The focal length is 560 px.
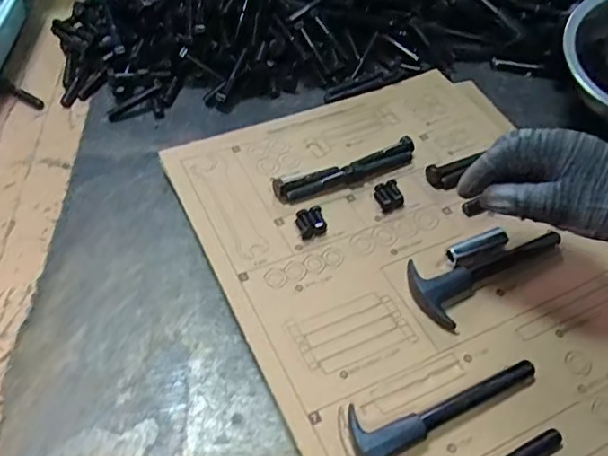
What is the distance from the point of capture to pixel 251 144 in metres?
0.51

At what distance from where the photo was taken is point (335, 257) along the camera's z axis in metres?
0.43

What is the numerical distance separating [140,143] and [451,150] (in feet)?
0.95

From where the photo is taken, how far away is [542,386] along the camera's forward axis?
366 mm

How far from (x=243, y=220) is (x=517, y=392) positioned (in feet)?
0.77

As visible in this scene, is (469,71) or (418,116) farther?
(469,71)

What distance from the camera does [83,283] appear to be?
428 millimetres

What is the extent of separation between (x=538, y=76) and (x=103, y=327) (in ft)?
1.67

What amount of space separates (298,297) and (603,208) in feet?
0.68

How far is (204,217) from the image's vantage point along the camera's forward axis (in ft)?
1.47

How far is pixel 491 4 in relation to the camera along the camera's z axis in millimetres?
623

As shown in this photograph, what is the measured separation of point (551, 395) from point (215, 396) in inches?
8.68

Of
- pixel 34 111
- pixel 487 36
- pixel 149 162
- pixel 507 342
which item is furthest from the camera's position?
pixel 487 36

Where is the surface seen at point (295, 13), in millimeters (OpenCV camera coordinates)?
(-9, -222, 577)

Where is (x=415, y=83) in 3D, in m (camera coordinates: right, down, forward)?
(0.113, -0.146, 0.564)

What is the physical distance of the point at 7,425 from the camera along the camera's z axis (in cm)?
36.1

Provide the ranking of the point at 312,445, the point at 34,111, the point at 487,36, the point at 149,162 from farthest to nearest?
1. the point at 487,36
2. the point at 34,111
3. the point at 149,162
4. the point at 312,445

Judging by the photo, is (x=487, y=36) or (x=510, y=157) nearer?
(x=510, y=157)

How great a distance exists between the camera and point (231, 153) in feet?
1.64

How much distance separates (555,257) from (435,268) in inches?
3.84

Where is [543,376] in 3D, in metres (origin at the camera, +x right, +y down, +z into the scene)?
(0.159, 0.099, 0.371)

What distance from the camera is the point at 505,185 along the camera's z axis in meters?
0.36
